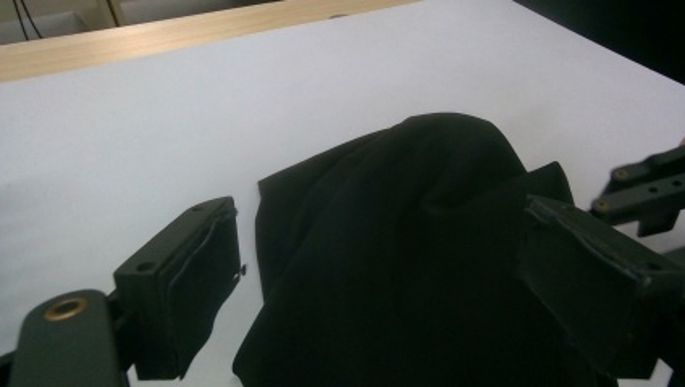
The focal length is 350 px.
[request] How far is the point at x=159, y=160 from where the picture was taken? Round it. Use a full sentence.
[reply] The depth of the point at x=159, y=160 is 23 cm.
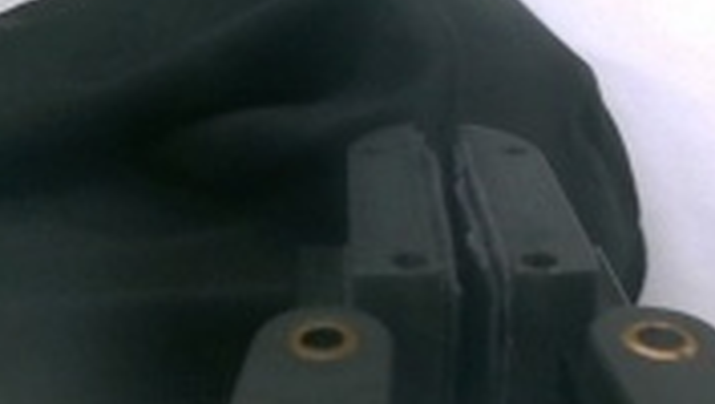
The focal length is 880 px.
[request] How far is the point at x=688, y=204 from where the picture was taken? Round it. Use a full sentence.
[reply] The depth of the point at x=688, y=204 is 20 cm.
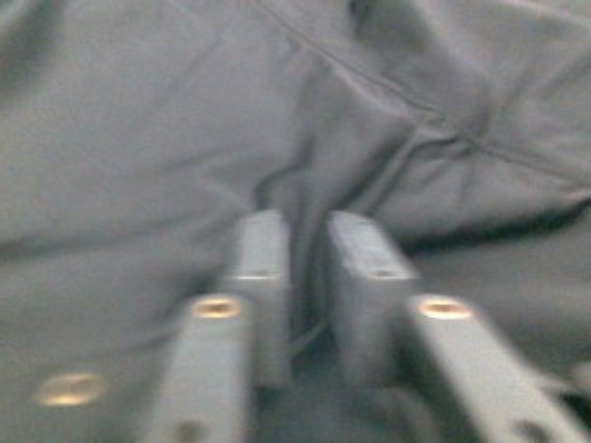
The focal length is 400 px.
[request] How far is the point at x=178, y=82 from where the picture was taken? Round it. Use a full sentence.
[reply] The depth of the point at x=178, y=82 is 16 cm.
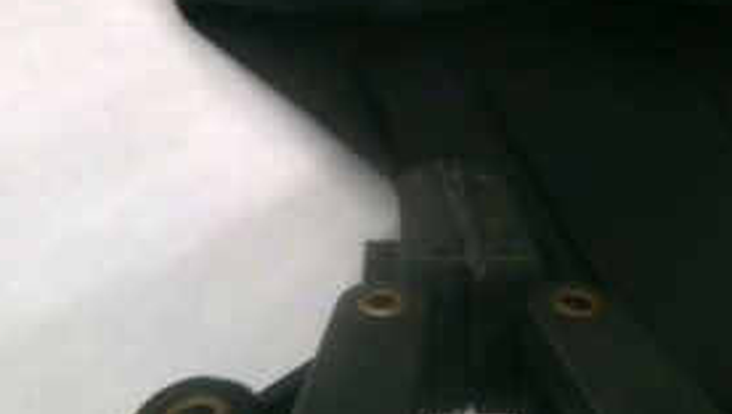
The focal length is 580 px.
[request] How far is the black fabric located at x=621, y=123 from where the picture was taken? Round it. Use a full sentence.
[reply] The depth of the black fabric located at x=621, y=123 is 13 cm.
